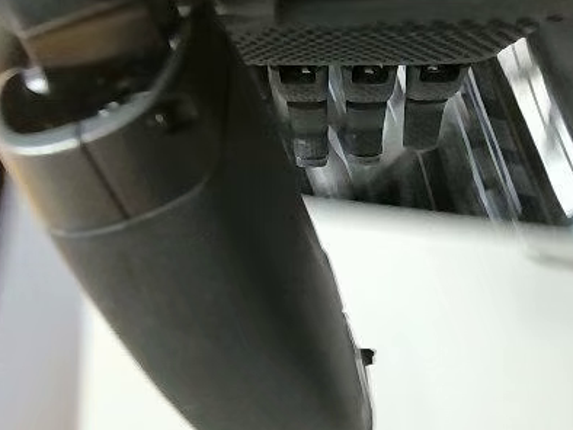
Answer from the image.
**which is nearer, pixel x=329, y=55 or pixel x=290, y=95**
pixel x=329, y=55

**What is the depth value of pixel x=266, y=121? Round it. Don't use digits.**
six centimetres

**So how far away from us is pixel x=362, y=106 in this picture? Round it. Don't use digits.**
sixteen centimetres

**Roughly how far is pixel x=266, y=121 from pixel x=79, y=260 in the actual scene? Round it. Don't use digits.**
three centimetres

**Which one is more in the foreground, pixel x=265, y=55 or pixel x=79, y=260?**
pixel x=79, y=260

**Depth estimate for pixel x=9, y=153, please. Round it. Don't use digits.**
five centimetres

